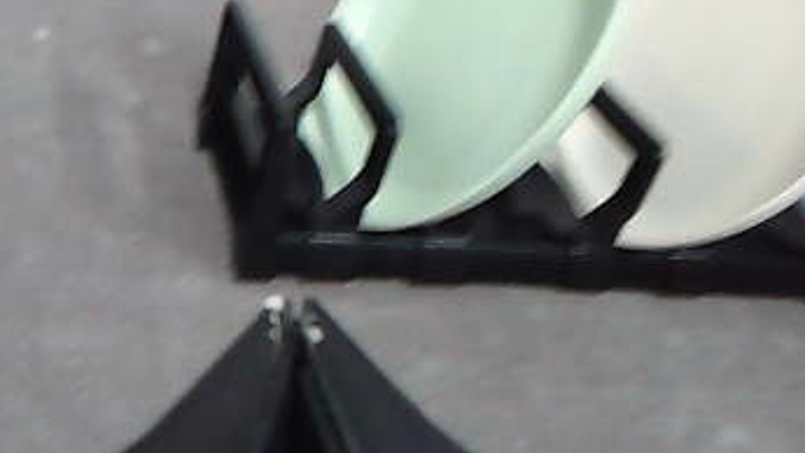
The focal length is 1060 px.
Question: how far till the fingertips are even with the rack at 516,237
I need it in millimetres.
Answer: 337 millimetres

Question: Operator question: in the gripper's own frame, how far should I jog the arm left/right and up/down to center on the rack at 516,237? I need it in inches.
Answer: 4.2 inches right; 6.1 inches down

